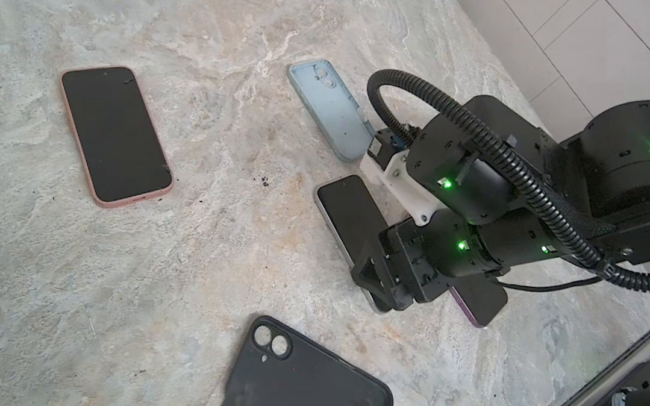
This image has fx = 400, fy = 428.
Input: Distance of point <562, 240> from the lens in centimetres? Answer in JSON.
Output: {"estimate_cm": 26}
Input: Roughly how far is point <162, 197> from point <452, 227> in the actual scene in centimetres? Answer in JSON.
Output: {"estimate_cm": 27}
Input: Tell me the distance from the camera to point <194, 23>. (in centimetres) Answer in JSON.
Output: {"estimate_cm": 51}
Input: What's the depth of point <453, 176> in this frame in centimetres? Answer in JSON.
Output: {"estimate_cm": 26}
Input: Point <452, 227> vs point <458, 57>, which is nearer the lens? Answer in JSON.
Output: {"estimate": "point <452, 227>"}
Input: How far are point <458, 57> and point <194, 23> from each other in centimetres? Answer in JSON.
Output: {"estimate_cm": 49}
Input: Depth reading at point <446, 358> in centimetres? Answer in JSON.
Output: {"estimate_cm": 45}
